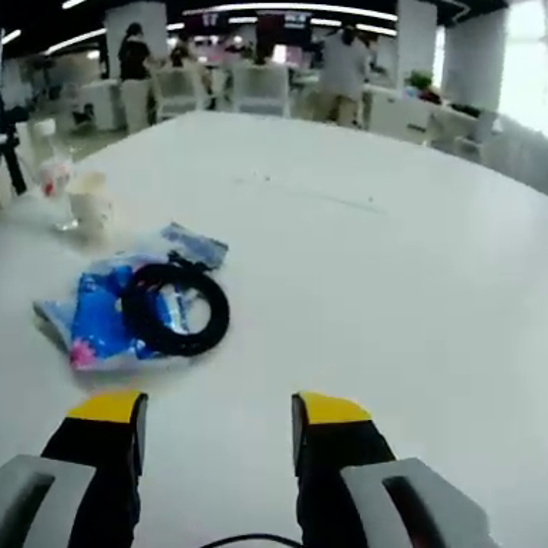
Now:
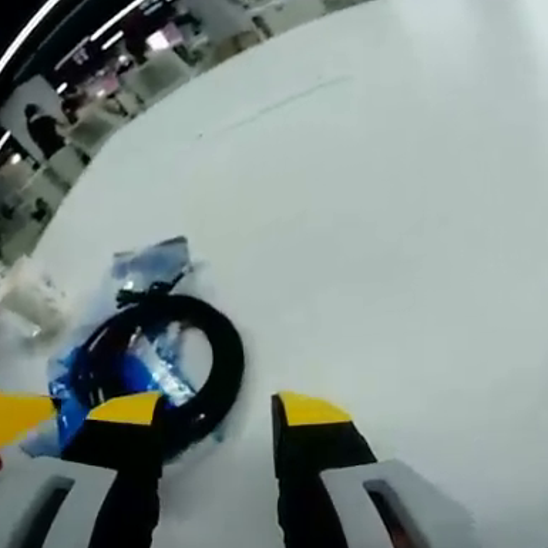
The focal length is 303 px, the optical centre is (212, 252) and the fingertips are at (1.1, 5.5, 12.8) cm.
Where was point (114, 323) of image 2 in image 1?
[161, 267]
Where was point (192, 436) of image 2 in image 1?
[177, 352]
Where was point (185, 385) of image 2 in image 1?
[185, 327]
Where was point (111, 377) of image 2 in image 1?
[144, 297]
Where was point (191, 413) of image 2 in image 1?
[180, 342]
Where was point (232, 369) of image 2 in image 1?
[220, 332]
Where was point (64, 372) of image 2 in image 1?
[101, 273]
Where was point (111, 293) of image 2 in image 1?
[162, 248]
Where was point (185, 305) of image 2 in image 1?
[208, 285]
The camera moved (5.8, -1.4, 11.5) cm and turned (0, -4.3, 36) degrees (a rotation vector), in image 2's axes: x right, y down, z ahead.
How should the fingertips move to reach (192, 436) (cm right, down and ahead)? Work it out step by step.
Same point in image 1: (177, 352)
Lens distortion: too large to triangulate
Depth ≈ 13.5 cm
Right of the camera ≈ -1.0 cm
Down from the camera ≈ 9.4 cm
Offset = (right, down, depth) − fingertips = (-1.0, 9.4, 13.5) − (1.1, 5.5, 12.8) = (-2.1, 3.9, 0.7) cm
If I closed now, would that point be between the fingertips? no
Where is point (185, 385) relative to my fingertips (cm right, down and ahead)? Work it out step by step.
Same point in image 1: (185, 327)
Lens distortion: small
Corrected for the turn = (185, 327) rotated by (0, 4.3, -36) degrees = (256, 322)
Parallax in x = 256 − 185 = 71 px
Pixels from centre = 256 − 212 = 44 px
Depth = (focal length × move right − pixels from centre × move ahead) ÷ parallax = (303 × 5.8 − 44 × 11.5) ÷ 71 = (1757.4 − 506) ÷ 71 = 1251.4 ÷ 71 = 17.6 cm
Right of the camera ≈ -1.7 cm
Down from the camera ≈ 8.3 cm
Offset = (right, down, depth) − fingertips = (-1.7, 8.3, 17.6) − (1.1, 5.5, 12.8) = (-2.8, 2.8, 4.8) cm
If I closed now, would that point be between the fingertips? no
